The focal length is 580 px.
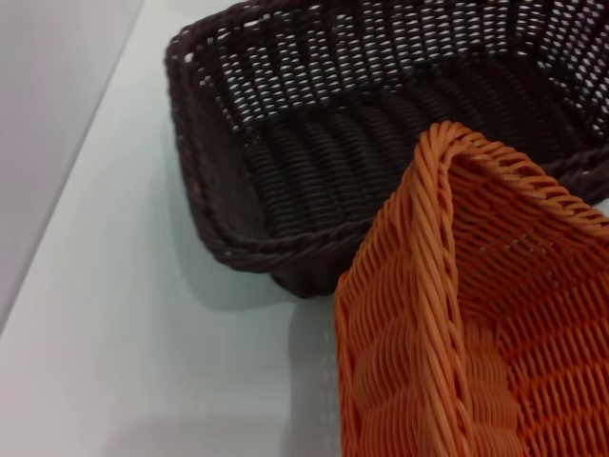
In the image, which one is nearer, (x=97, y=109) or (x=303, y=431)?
(x=303, y=431)

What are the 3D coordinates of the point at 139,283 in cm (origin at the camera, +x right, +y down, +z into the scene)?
(-11.1, 3.7, 40.7)

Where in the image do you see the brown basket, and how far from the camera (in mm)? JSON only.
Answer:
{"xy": [332, 162], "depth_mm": 423}

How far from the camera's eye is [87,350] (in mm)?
387

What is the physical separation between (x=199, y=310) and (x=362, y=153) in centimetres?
16.2

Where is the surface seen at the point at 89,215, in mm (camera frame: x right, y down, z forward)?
(-156, -12, 438)

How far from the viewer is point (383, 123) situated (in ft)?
1.435

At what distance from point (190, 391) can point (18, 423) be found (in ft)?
0.359

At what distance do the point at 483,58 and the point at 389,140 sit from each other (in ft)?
0.355

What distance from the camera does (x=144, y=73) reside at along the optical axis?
19.75 inches

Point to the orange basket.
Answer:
(457, 314)

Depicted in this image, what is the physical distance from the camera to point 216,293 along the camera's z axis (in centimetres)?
39.3

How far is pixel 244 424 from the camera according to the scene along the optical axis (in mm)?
342

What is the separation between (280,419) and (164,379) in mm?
81

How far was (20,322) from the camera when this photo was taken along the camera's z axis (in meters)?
0.401

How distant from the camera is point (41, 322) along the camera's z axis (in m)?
0.401

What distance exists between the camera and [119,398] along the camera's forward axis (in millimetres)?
365
